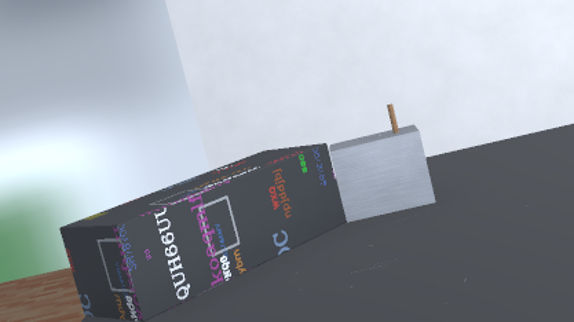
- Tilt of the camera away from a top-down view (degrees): 82
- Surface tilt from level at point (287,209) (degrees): 90
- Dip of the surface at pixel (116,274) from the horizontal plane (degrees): 90
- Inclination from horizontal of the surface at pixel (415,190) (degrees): 90
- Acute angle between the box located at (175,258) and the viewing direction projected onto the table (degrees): 46
